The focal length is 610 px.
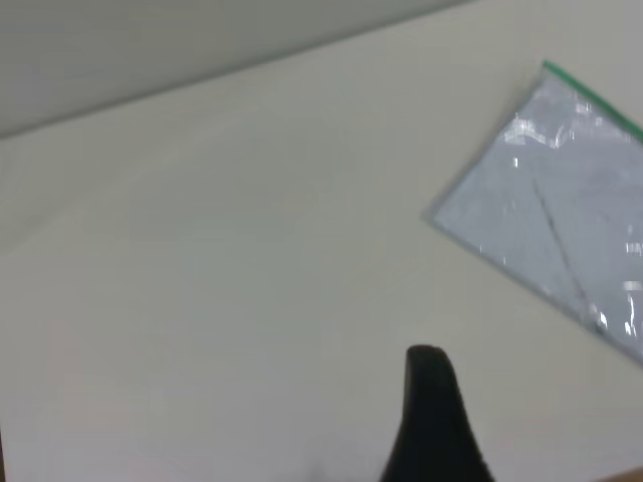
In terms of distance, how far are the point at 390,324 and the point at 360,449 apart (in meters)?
0.13

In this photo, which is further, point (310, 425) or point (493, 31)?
point (493, 31)

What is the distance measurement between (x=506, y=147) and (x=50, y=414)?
576 millimetres

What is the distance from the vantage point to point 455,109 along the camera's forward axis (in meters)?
0.73

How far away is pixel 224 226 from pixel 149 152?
0.14 m

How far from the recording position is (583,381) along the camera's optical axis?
626mm

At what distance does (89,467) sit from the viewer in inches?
24.50

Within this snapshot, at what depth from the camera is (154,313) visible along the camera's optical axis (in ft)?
2.21

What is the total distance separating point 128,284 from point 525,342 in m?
0.43

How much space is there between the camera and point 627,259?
66.2 centimetres

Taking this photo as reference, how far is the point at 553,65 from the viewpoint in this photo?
0.74m

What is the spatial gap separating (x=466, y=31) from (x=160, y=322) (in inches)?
20.04

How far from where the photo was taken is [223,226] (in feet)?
2.31

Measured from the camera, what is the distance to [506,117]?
0.73 meters

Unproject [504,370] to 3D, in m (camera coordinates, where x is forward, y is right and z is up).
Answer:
(0.633, 0.180, -0.125)

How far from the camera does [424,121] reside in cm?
73.2

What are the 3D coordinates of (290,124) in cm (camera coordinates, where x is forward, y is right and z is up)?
(74.2, -4.5, 15.0)

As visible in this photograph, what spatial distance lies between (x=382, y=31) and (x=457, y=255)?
12.12 inches

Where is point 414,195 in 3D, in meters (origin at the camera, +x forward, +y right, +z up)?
(0.703, 0.098, 0.061)
